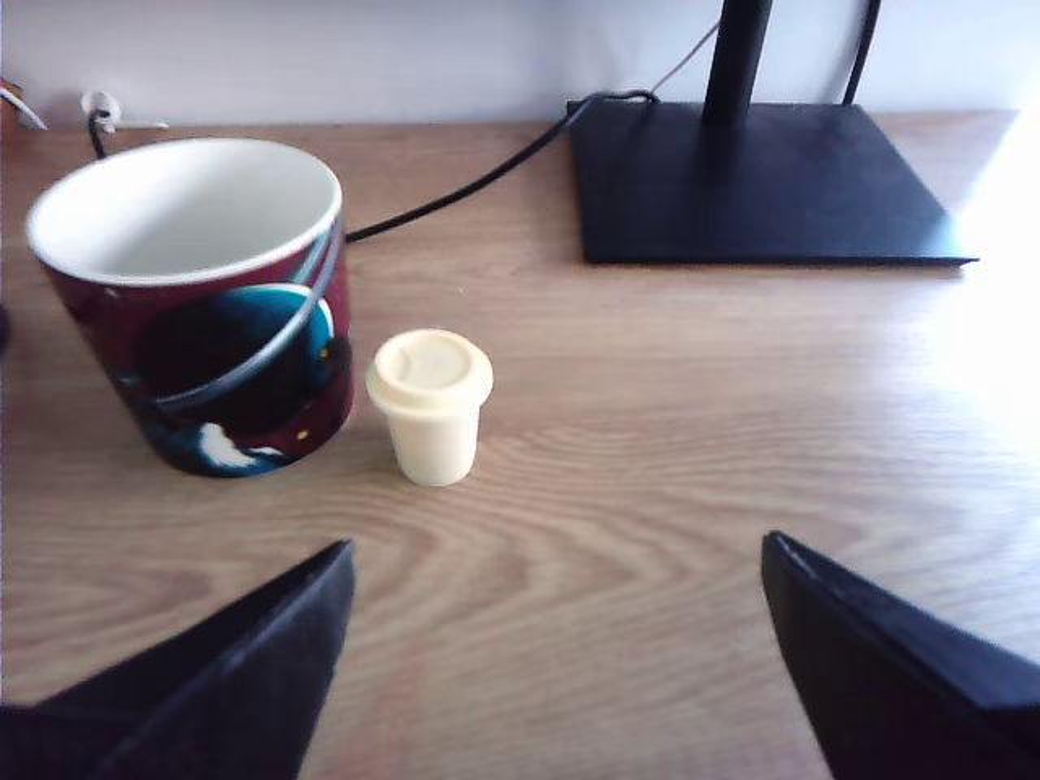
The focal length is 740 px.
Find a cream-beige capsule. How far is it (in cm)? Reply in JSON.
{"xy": [431, 408], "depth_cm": 20.9}
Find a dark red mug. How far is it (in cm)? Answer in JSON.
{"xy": [195, 317], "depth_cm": 19.0}
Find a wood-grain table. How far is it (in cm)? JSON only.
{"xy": [652, 472], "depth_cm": 24.5}
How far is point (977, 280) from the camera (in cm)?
33.7
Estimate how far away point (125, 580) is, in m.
0.211
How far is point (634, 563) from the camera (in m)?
0.218
